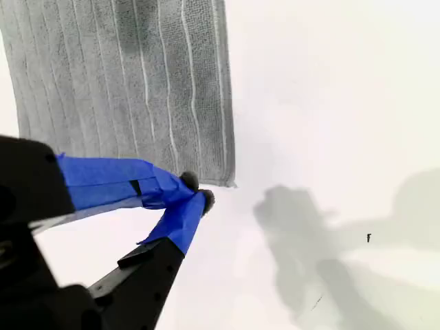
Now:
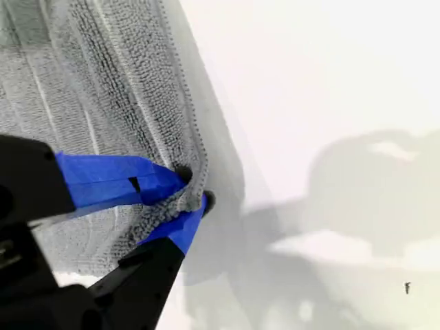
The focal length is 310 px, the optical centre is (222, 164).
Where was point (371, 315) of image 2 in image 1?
[339, 261]
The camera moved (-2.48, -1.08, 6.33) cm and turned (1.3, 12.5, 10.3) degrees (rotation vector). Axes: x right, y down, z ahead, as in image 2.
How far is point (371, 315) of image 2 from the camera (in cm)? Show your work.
Same point in image 1: (339, 261)
Lens distortion: small
With the camera's turn undone = (339, 261) rotated by (-1.3, -12.5, -10.3) degrees = (282, 247)
Disparity in x = 282 − 371 = -89 px
Pixels from centre = 282 − 222 = 60 px
Depth = (focal length × move right − pixels from centre × move ahead) ÷ disparity = (310 × (-2.48) − 60 × 6.33) ÷ (-89) = (-768.8 − 379.8) ÷ (-89) = -1148.6 ÷ (-89) = 12.9 cm
